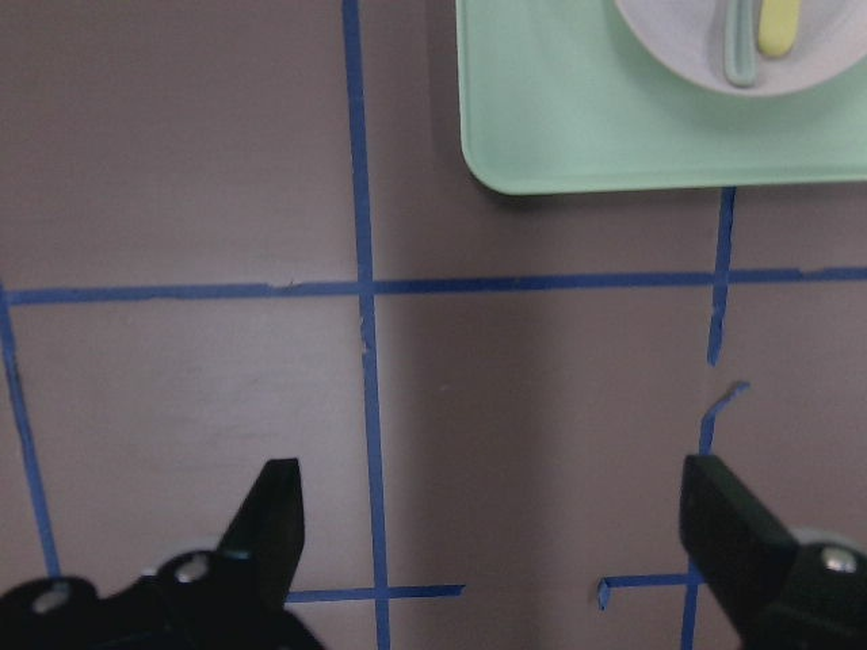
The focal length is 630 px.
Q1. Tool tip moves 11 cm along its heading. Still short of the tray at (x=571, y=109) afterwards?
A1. Yes.

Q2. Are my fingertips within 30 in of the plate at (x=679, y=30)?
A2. Yes.

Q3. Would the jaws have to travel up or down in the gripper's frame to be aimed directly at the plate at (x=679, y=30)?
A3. Up.

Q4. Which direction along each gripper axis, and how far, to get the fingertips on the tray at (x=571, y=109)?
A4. 6.2 cm right, 12.1 cm up, 27.1 cm forward.

